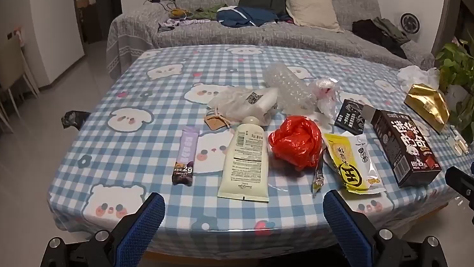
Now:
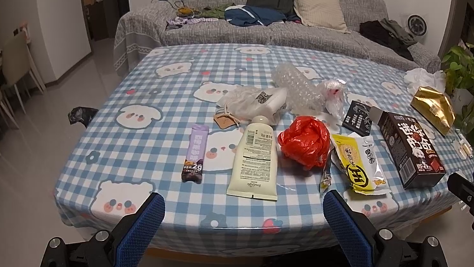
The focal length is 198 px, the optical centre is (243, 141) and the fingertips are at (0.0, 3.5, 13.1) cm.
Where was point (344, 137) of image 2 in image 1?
[336, 136]
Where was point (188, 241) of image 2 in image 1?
[181, 244]
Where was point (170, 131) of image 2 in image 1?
[161, 133]
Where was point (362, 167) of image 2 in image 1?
[356, 166]
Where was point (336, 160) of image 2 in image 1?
[328, 160]
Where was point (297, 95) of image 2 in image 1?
[289, 94]
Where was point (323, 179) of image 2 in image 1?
[316, 179]
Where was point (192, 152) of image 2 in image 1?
[182, 155]
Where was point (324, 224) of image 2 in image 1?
[318, 224]
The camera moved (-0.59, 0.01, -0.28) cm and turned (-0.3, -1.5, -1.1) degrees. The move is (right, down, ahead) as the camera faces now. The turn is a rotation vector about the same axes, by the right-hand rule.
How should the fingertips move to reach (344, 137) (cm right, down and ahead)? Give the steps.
Match in image 1: (336, 136)
Lens distortion: too large to triangulate
Depth ≈ 29.0 cm
Right of the camera ≈ 16.3 cm
Down from the camera ≈ -0.6 cm
From the fingertips = (right, down, depth) - fingertips = (16.3, -0.6, 29.0) - (0.0, 3.5, 13.1) = (16.3, -4.1, 15.9) cm
Would closing now pinch that exact spot? no
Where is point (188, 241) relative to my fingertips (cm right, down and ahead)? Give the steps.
Match in image 1: (181, 244)
Lens distortion: too large to triangulate
Depth ≈ 23.3 cm
Right of the camera ≈ -7.3 cm
Down from the camera ≈ 13.4 cm
From the fingertips = (right, down, depth) - fingertips = (-7.3, 13.4, 23.3) - (0.0, 3.5, 13.1) = (-7.3, 9.9, 10.2) cm
Would closing now pinch that exact spot? no
